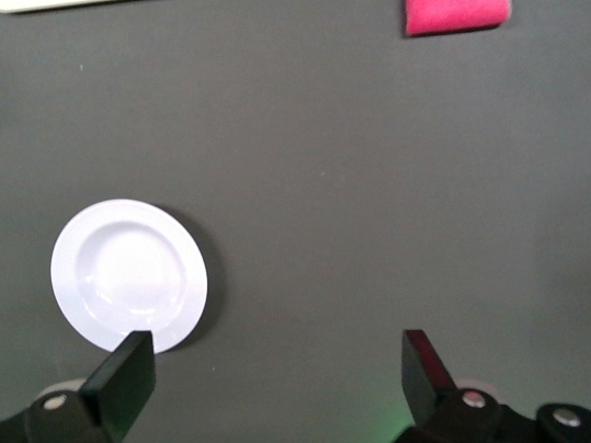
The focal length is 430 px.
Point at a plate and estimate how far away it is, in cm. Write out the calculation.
Pixel: (127, 265)
Endpoints: (50, 276), (206, 276)
Size in the image = 206 − 50 = 156 px
Real size ≈ 22.3 cm
Distance = focal length × real size ÷ size in the image = 430 × 22.3 ÷ 156 = 61.5 cm
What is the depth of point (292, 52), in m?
0.545
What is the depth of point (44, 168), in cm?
60.1
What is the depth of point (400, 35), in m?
0.531
